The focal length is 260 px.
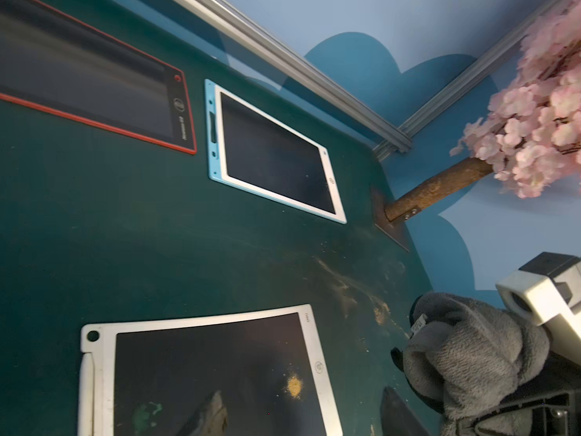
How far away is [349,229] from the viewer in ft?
1.674

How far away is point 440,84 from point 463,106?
0.079 metres

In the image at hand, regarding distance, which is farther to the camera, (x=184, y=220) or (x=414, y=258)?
(x=414, y=258)

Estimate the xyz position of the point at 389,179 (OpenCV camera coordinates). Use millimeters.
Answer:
(302, -104, 795)

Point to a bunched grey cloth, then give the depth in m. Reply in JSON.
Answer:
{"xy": [473, 355], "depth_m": 0.172}

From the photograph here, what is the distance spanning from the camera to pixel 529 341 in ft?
0.585

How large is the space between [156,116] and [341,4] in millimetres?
358

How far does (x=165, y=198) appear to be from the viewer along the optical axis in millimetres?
300

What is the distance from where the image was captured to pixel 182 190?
1.043ft

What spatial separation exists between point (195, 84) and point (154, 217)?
0.747ft

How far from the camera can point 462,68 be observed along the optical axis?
0.655 metres

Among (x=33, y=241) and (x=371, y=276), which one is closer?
(x=33, y=241)

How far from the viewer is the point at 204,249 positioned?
0.299 meters

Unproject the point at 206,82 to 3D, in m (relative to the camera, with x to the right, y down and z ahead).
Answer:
(-0.127, -0.191, 0.432)

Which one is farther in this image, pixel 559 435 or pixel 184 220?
pixel 184 220

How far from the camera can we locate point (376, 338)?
413 millimetres

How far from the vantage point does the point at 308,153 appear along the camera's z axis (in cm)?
53.6

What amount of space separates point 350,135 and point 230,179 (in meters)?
0.449
